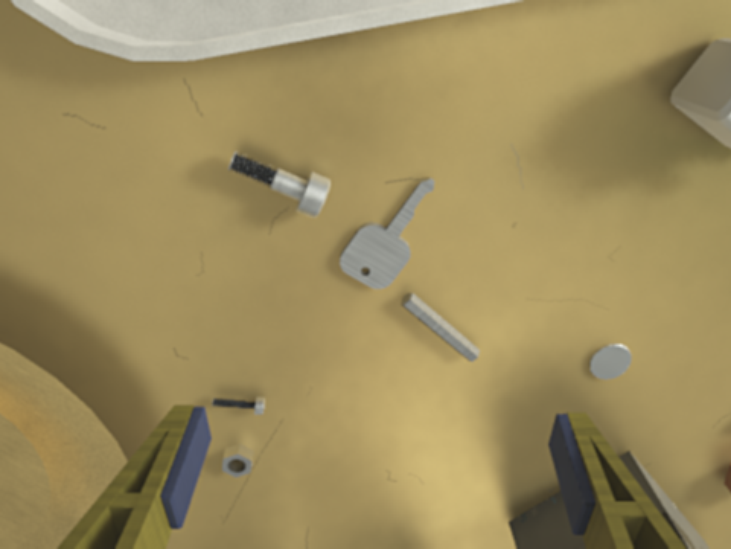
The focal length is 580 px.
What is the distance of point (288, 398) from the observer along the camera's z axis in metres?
0.260

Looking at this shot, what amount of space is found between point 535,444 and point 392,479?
0.239 feet

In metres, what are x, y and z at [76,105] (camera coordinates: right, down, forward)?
(-0.097, -0.056, 0.199)

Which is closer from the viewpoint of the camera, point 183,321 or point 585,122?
point 585,122

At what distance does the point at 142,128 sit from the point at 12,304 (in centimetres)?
9.1

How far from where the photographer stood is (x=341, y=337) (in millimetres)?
247

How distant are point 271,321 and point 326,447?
7.4cm

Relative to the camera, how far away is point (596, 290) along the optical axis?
0.791ft

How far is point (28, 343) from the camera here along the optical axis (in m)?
0.241

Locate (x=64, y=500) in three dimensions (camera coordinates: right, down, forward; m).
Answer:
(-0.138, 0.104, 0.273)

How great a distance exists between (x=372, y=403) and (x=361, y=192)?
3.96 inches

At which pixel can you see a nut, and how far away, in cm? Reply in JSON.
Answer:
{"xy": [235, 465], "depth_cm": 27.3}

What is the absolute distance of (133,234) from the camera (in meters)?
0.221

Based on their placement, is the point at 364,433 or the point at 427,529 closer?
the point at 364,433

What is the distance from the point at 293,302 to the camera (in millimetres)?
238

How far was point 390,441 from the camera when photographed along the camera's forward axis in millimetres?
275

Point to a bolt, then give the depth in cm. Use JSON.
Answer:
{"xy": [287, 183], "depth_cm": 20.3}

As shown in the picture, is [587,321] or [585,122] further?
[587,321]

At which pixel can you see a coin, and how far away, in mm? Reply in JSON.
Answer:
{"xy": [609, 360], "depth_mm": 256}

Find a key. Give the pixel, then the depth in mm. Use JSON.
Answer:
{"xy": [383, 244], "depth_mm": 224}

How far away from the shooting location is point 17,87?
0.196m
